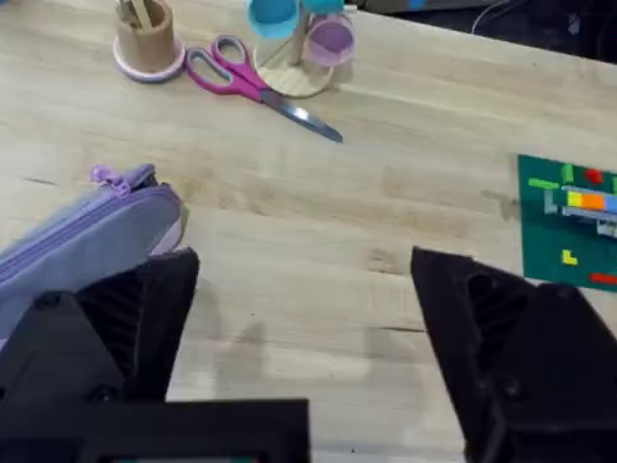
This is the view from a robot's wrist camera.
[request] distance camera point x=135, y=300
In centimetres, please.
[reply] Somewhere near 14.7 cm.
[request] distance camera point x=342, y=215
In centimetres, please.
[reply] Somewhere near 53.0 cm.
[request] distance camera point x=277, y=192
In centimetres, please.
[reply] Somewhere near 52.5 cm.
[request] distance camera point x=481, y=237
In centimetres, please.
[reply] Somewhere near 55.3 cm.
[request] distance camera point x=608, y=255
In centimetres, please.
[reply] Somewhere near 57.2 cm.
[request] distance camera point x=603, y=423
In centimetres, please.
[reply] Somewhere near 10.0 cm.
